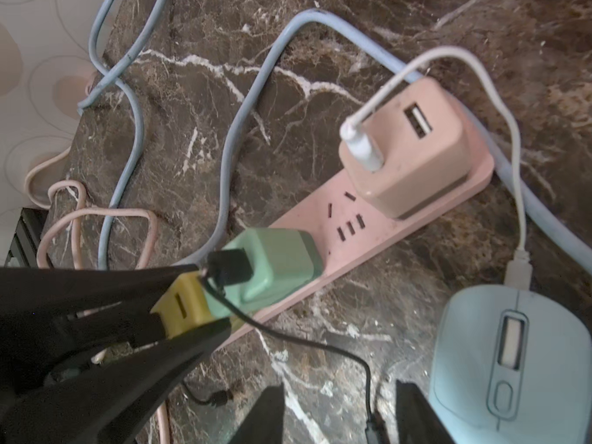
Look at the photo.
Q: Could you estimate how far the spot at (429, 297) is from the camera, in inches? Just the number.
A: 5.9
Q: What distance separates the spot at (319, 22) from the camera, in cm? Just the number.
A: 21.3
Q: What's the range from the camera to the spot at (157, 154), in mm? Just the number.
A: 317
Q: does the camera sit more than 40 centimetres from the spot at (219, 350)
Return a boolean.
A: False
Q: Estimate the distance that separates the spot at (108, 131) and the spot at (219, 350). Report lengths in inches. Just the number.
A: 11.2
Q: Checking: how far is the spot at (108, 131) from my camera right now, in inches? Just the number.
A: 15.0
